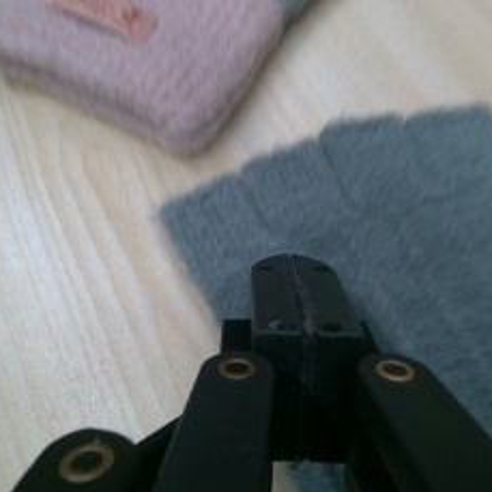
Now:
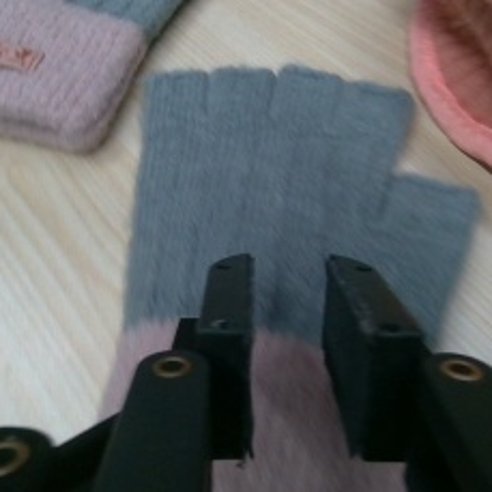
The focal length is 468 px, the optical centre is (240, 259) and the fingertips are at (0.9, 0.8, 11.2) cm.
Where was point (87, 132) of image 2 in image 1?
[195, 135]
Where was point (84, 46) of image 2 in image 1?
[210, 18]
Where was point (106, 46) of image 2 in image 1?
[237, 22]
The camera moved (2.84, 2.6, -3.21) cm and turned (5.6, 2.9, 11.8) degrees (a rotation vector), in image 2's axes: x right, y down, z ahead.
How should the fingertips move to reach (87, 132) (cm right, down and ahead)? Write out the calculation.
Match in image 1: (195, 135)
Lens distortion: small
With the camera's turn undone = (195, 135) rotated by (-5.6, -2.9, -11.8) degrees = (153, 196)
Disparity in x = 153 - 87 = 66 px
Pixels from centre = 153 - 240 = -87 px
Depth = (focal length * move right - pixels from centre * move ahead) / disparity = (468 * 2.84 - (-87) * (-3.21)) / 66 = (1329.12 - 279.27) / 66 = 1049.85 / 66 = 15.9 cm
Right of the camera = (x - centre x) * depth / focal length = (87 - 240) * 15.9 / 468 = -5.2 cm
Down from the camera = (y - centre y) * depth / focal length = (132 - 259) * 15.9 / 468 = -4.3 cm
From the fingertips = (right, down, depth) - fingertips = (-5.2, -4.3, 15.9) - (0.9, 0.8, 11.2) = (-6.1, -5.1, 4.7) cm
Between the fingers? no
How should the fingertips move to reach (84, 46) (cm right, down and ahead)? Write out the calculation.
Match in image 1: (210, 18)
Lens distortion: small
With the camera's turn undone = (210, 18) rotated by (-5.6, -2.9, -11.8) degrees = (146, 85)
Disparity in x = 146 - 84 = 62 px
Pixels from centre = 146 - 240 = -94 px
Depth = (focal length * move right - pixels from centre * move ahead) / disparity = (468 * 2.84 - (-94) * (-3.21)) / 62 = (1329.12 - 301.74) / 62 = 1027.38 / 62 = 16.6 cm
Right of the camera = (x - centre x) * depth / focal length = (84 - 240) * 16.6 / 468 = -5.5 cm
Down from the camera = (y - centre y) * depth / focal length = (46 - 259) * 16.6 / 468 = -7.6 cm
From the fingertips = (right, down, depth) - fingertips = (-5.5, -7.6, 16.6) - (0.9, 0.8, 11.2) = (-6.4, -8.4, 5.4) cm
Between the fingers? no
